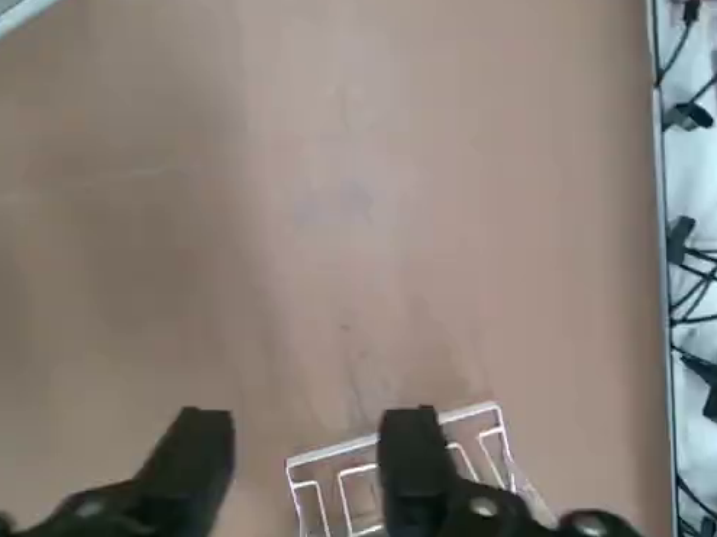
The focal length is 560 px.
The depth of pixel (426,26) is 49.6 centimetres.
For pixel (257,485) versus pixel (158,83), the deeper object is pixel (257,485).
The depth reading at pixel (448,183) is 53.2 centimetres.
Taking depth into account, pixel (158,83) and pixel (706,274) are 57.4 centimetres apart.
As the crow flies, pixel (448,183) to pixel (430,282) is 9.8 centimetres.
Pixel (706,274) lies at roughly 59.1 centimetres from the camera.
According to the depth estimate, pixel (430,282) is 55.2 centimetres from the camera.
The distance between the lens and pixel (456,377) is 58.0 centimetres.
